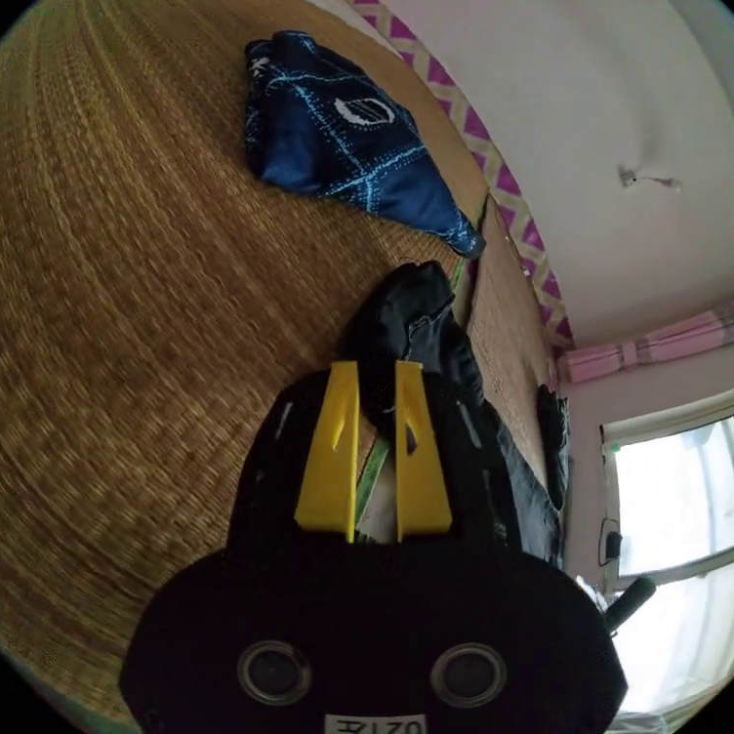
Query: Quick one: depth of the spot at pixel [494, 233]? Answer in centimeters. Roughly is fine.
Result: ~119 centimetres
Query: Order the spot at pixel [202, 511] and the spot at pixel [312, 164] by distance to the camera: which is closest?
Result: the spot at pixel [202, 511]
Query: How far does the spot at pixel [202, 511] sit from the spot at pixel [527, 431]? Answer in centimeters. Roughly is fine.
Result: ~89 centimetres
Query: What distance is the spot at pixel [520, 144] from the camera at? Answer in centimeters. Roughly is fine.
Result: ~144 centimetres
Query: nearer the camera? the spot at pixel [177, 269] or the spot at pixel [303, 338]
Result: the spot at pixel [177, 269]
